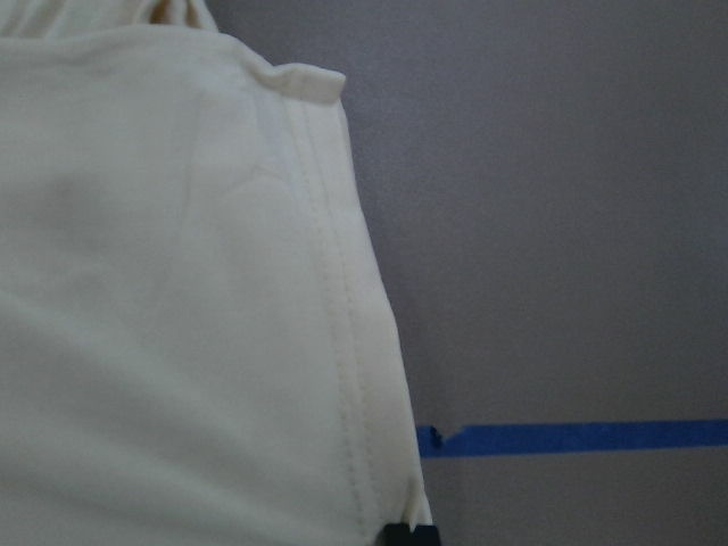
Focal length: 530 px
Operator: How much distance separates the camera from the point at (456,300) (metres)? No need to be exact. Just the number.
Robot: 0.19
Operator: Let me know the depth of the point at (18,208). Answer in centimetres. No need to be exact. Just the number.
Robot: 16
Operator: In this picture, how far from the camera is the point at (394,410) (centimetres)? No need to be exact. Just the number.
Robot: 17
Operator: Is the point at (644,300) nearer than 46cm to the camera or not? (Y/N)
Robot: Y
